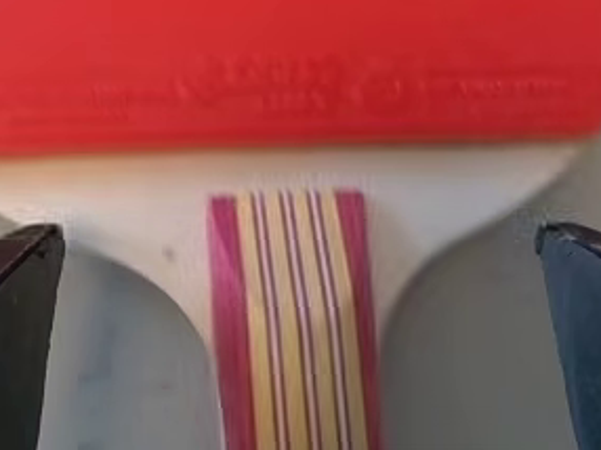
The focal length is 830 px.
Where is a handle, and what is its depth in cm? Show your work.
Position in the image: (301, 333)
Edges: (220, 394), (377, 382)
Size in the image = √((377 − 220)² + (394 − 382)²) = 157 px
Real size ≈ 2.2 cm
Distance = focal length × real size / size in the image = 830 × 2.2 / 157 = 11.6 cm
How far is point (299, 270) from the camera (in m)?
0.12
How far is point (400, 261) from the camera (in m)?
0.12
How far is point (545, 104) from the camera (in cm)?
12.6
